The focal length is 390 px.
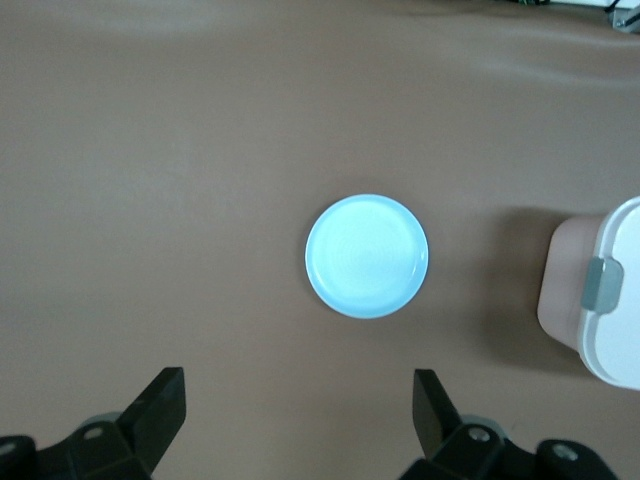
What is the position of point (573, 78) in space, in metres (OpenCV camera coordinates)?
(0.394, -0.261, 0.604)

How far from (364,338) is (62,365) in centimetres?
46.6

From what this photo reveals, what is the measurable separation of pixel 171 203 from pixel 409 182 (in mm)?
365

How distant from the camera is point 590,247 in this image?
1.621ft

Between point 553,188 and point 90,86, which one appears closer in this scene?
point 90,86

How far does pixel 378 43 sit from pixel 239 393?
0.581m

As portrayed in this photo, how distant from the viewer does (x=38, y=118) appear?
0.569m

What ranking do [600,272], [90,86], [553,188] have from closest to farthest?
1. [600,272]
2. [90,86]
3. [553,188]

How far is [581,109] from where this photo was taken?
1.992 feet

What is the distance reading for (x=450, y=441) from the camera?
0.105 m

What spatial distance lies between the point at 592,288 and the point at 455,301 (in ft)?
0.632

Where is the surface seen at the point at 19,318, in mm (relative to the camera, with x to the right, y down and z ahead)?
(-460, 112, 581)

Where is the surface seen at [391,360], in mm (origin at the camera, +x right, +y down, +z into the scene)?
(108, 184, 612)

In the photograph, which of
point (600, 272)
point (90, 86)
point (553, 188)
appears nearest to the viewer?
point (600, 272)

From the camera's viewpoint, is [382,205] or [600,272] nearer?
[600,272]

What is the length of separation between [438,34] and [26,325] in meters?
0.770

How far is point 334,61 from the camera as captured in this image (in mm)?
586

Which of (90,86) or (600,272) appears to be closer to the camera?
(600,272)

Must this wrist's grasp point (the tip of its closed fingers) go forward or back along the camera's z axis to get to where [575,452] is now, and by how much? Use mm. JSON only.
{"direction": "back", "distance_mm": 69}

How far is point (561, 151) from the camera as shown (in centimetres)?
60.9

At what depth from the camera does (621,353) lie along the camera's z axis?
0.464 m

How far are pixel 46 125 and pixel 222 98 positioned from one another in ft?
0.863

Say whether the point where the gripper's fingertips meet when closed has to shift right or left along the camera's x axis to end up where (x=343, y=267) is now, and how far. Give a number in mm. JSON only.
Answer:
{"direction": "right", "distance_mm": 41}

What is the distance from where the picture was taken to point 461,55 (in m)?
0.595

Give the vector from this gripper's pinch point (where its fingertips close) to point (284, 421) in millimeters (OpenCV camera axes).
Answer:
(-51, 217, 444)

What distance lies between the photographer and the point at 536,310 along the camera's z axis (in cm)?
62.0

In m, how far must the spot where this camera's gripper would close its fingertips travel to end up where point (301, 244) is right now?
0.438
